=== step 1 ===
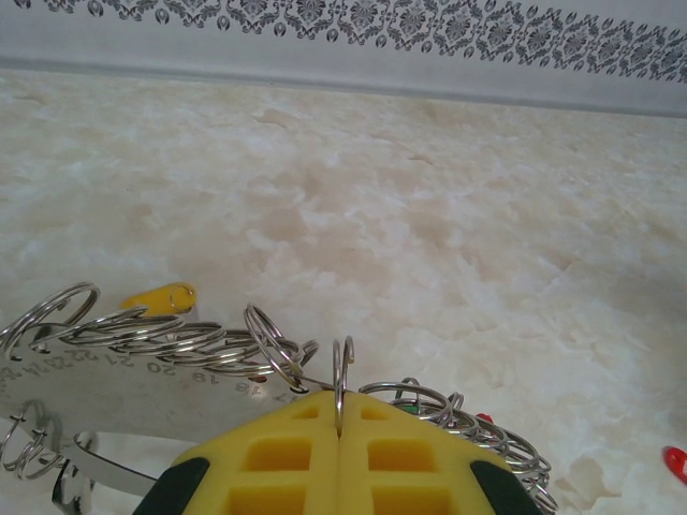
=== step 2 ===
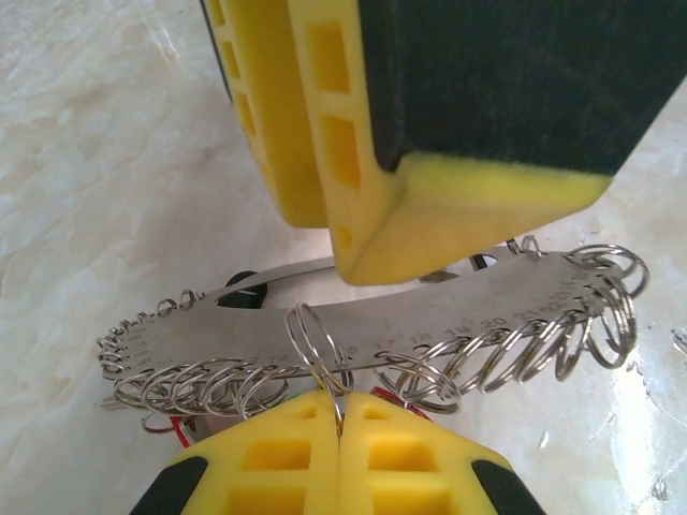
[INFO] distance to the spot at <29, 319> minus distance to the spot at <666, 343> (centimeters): 4.7
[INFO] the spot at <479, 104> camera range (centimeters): 4.2
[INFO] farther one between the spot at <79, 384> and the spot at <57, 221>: spot at <57, 221>
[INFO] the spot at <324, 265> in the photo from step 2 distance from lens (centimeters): 21.4
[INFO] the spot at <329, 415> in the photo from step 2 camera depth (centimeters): 7.9
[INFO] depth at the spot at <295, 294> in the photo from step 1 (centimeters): 31.0
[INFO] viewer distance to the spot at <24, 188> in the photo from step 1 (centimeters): 31.5
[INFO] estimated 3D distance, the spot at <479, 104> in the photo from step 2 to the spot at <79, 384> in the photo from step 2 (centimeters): 21.9
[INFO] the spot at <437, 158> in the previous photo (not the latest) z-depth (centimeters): 44.9
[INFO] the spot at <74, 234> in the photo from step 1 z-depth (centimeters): 30.0
